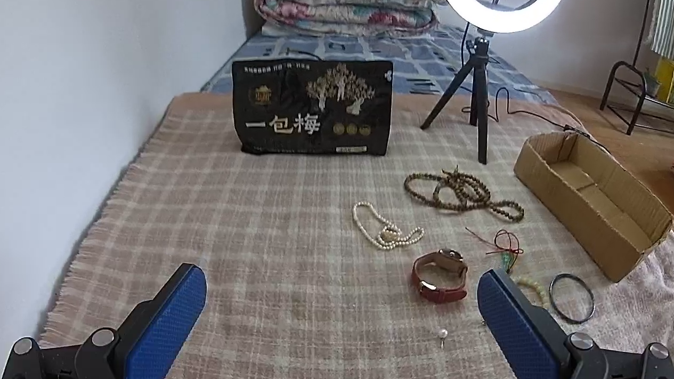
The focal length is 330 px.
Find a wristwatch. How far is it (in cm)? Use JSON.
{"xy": [445, 258], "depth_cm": 33.0}
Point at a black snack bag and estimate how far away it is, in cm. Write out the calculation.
Location: (291, 104)
Endpoints: (233, 105), (391, 107)
Apparent size = sqrt((391 - 233)^2 + (107 - 105)^2) = 158 px
Actual size: about 23.4 cm
Depth = focal length * actual size / apparent size = 330 * 23.4 / 158 = 48.9 cm
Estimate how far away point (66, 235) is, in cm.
31.5
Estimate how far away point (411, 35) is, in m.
1.21
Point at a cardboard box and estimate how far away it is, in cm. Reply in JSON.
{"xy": [610, 212], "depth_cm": 39.2}
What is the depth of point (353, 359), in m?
0.26
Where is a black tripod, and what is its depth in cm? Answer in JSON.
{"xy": [477, 64], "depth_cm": 47.7}
